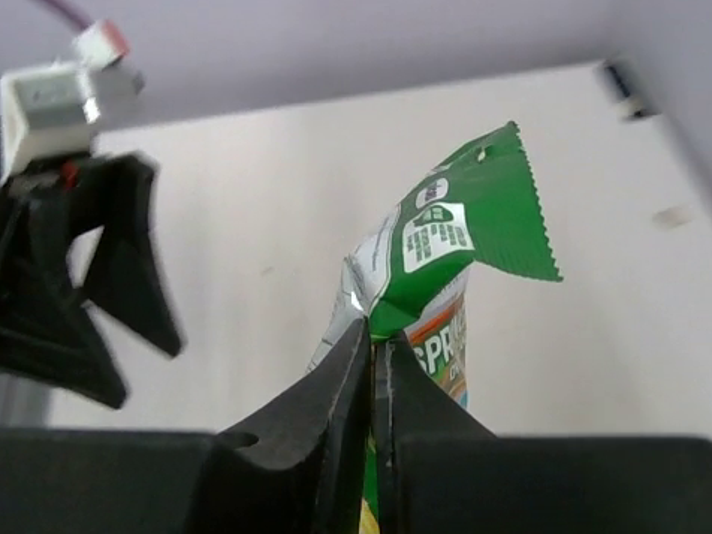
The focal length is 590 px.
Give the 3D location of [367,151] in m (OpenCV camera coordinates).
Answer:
(0.015, -0.141, 0.721)

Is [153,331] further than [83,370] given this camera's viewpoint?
Yes

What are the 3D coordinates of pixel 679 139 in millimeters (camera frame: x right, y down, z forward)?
(386, -152, 667)

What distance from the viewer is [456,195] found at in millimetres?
145

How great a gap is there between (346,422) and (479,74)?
0.809 metres

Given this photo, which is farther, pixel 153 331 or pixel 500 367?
pixel 500 367

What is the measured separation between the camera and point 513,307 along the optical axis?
0.582 metres

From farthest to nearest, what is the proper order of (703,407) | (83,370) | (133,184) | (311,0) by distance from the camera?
1. (311,0)
2. (703,407)
3. (133,184)
4. (83,370)

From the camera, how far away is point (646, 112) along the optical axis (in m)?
0.720

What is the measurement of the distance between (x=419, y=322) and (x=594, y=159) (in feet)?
2.043

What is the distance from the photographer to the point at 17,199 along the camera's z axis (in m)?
0.295

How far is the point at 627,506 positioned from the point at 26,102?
31.3 centimetres

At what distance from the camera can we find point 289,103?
0.820m

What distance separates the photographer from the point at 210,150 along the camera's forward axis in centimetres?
74.5

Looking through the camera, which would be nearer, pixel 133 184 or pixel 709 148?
pixel 133 184

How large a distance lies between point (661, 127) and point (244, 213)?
519mm

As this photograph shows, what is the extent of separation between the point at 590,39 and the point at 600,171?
0.240m

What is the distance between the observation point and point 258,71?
30.33 inches

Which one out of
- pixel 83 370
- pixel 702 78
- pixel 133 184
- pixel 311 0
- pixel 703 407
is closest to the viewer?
pixel 83 370

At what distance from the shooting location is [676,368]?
1.734 feet

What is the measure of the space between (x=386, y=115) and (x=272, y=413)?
704 mm

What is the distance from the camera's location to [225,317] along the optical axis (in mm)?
606

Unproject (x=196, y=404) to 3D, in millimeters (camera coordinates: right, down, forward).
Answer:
(-147, 128, 555)
